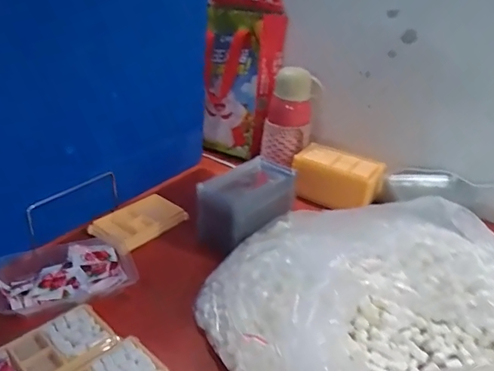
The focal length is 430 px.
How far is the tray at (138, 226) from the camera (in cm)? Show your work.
Opposite edges: (87, 230), (188, 214)
Physical size ≈ 16.0 cm
Apparent size = √((188 − 87)² + (230 − 214)²) = 102 px
Depth = focal length × physical size ÷ apparent size = 430 × 16.0 ÷ 102 = 67.5 cm
